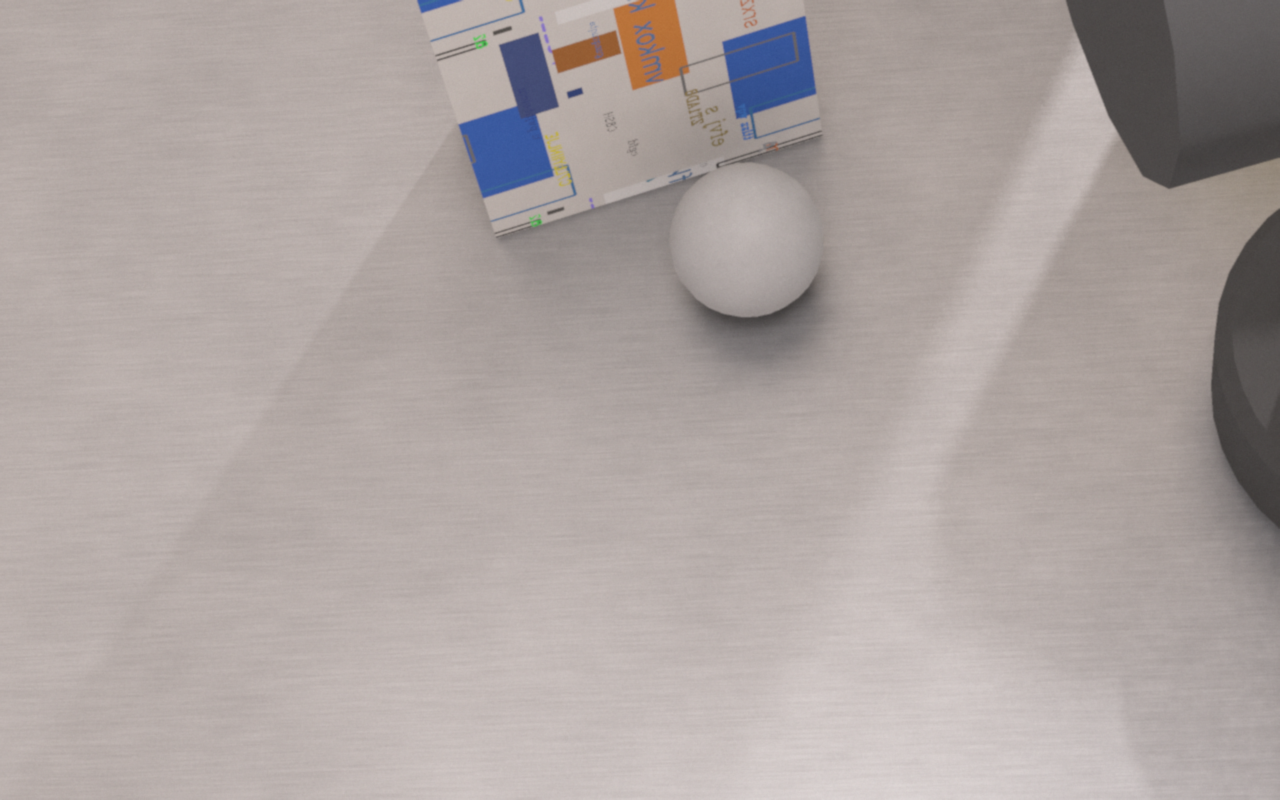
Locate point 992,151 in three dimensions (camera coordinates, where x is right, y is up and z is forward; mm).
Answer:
(94, 66, 844)

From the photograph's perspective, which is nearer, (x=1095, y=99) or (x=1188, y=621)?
(x=1188, y=621)

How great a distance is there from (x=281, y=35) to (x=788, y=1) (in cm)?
16.9

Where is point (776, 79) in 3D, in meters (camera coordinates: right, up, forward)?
(0.035, 0.083, 0.821)

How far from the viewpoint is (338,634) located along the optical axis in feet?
2.638

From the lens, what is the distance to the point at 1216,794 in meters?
0.756

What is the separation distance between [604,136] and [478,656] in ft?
0.455

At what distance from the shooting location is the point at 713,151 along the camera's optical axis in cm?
84.3

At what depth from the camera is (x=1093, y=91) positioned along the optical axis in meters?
0.848

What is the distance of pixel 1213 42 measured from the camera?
1.362 ft

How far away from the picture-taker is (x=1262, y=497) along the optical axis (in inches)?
30.57

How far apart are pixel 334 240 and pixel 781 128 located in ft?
0.409

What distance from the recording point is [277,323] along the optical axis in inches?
33.37

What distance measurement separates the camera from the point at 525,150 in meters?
0.817

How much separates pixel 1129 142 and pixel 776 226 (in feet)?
1.102

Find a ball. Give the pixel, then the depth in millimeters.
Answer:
(746, 239), 798 millimeters

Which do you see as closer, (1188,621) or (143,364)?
(1188,621)
